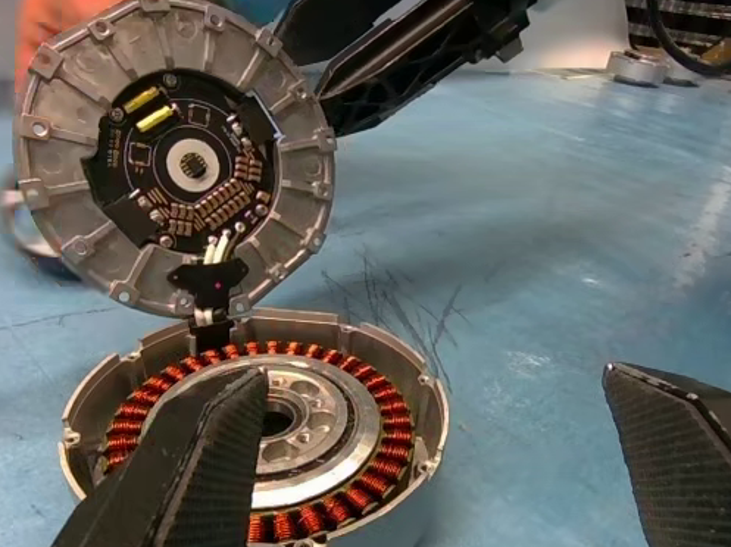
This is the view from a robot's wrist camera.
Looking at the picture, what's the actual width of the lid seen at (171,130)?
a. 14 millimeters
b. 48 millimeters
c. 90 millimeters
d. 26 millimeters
c
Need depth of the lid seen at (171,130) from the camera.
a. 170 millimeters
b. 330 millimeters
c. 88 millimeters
a
